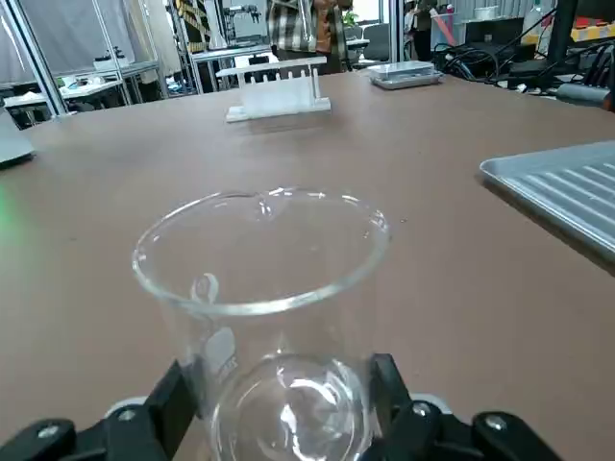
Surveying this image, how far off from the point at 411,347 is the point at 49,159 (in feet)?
2.456

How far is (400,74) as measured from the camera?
918 millimetres

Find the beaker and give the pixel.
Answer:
(264,298)

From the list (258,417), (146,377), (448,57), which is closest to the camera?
(258,417)

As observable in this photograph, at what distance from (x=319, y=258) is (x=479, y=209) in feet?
0.675

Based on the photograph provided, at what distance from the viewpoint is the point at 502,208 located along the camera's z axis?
31.7 cm

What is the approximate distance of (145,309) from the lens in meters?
0.252

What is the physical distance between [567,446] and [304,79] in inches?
29.69

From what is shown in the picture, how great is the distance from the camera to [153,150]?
659 mm

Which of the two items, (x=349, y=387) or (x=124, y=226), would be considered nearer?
(x=349, y=387)

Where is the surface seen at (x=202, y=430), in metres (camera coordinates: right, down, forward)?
(-0.048, 0.090, 0.167)

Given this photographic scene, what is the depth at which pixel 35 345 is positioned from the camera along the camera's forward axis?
9.19 inches

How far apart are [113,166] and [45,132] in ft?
1.896

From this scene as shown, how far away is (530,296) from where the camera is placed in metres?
0.219

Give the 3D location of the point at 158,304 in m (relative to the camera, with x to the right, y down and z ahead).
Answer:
(-0.104, 0.050, 0.256)

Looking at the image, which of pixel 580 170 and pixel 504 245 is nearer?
pixel 504 245

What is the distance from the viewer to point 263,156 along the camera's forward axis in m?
0.541

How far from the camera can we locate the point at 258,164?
1.664 ft
